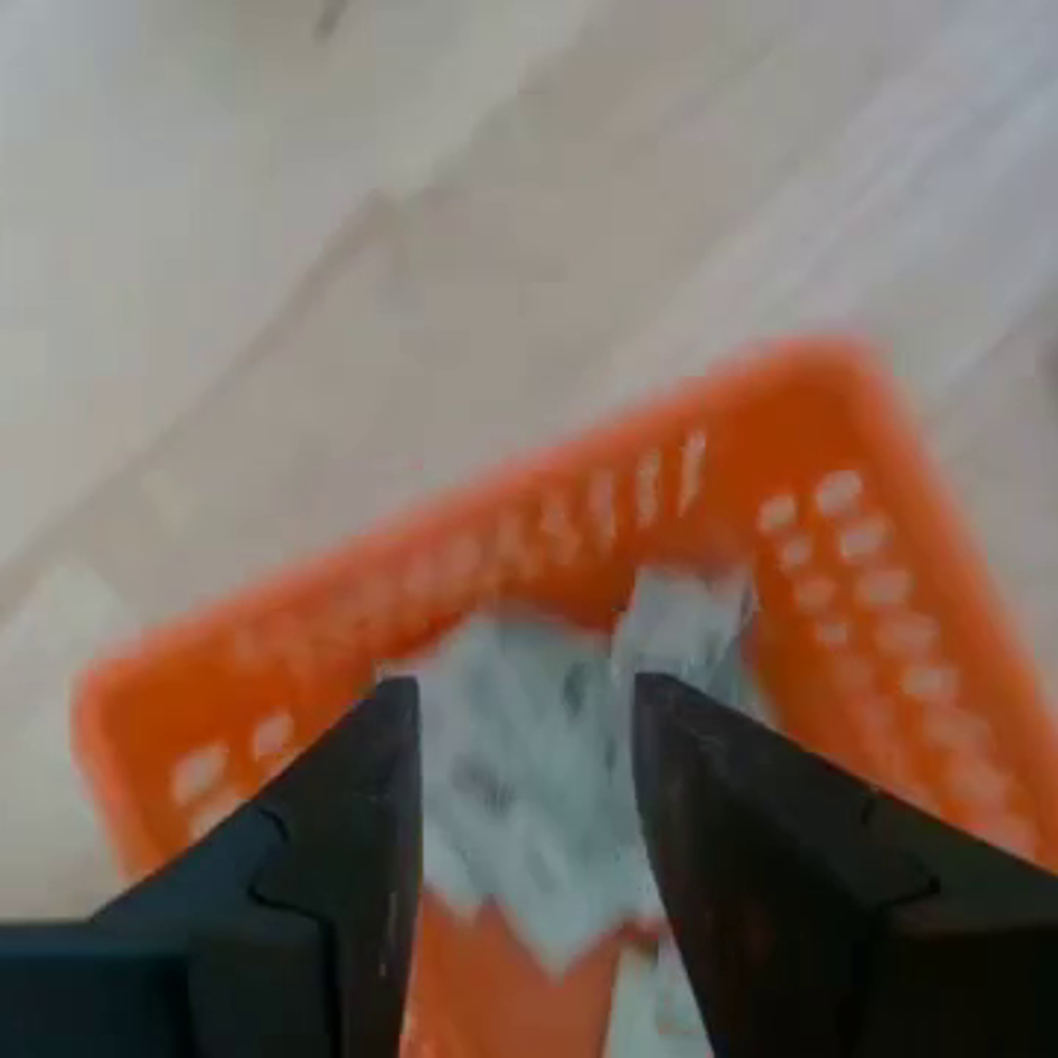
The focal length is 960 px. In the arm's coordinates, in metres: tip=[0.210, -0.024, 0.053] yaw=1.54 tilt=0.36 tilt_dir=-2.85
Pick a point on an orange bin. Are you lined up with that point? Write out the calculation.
Orange bin: at (765, 471)
Going straight down, the gripper lands at: (529, 650)
Offset right in the image ≈ 0.037 m
Offset up in the image ≈ 0.029 m
Image right, in the arm's axes = (cos(yaw), sin(yaw)) = (cos(1.54), sin(1.54)) = (0.031, 1.000)
Image up, in the arm's axes = (-sin(yaw), cos(yaw)) = (-1.000, 0.031)
Move = offset right * image right + offset up * image up = 0.037 * (0.031, 1.000) + 0.029 * (-1.000, 0.031) = (-0.028, 0.038) m
Target = tip + move = (0.210, -0.024) + (-0.028, 0.038) = (0.182, 0.014) m
Distance to move = sqrt((-0.028)^2 + 0.038^2) = 0.047 m
Lined up (within 0.02 m)? 0.047 >= 0.02, so no
